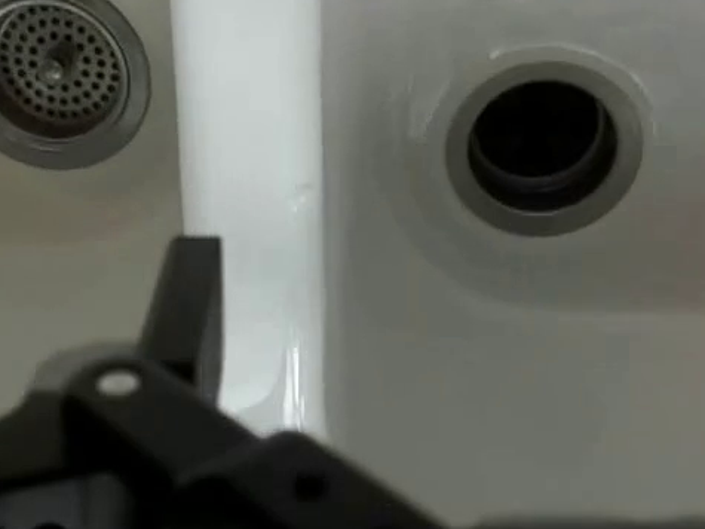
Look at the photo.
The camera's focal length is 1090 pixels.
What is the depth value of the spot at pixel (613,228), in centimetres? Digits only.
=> 68.0
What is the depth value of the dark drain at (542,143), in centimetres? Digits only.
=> 66.5
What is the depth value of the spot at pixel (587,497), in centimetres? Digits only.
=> 59.4
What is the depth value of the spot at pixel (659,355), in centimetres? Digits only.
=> 68.4
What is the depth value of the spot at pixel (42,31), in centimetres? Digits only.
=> 57.7
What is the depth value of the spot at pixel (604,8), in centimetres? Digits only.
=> 60.9
